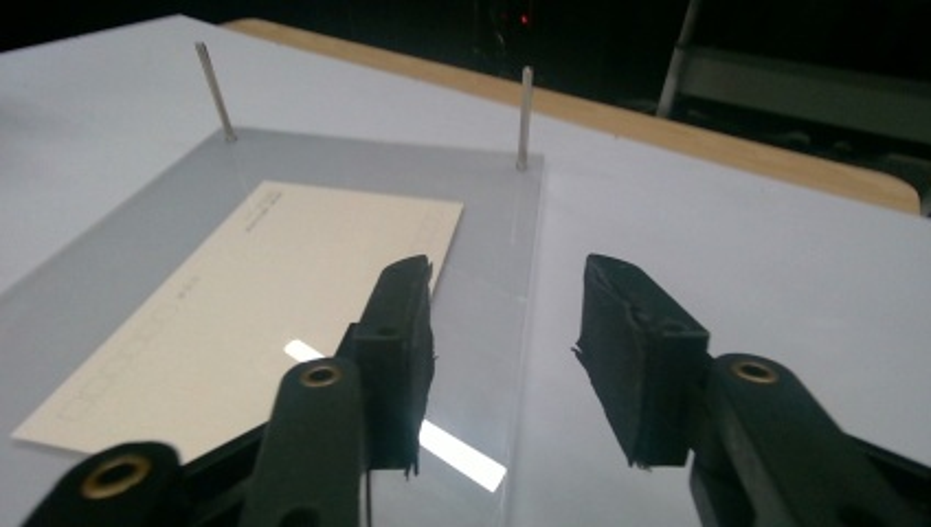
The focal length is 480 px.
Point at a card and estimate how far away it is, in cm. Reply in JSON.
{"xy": [251, 308], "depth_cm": 22.8}
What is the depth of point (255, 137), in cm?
36.2
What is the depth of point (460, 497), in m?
0.16
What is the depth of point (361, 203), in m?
0.30
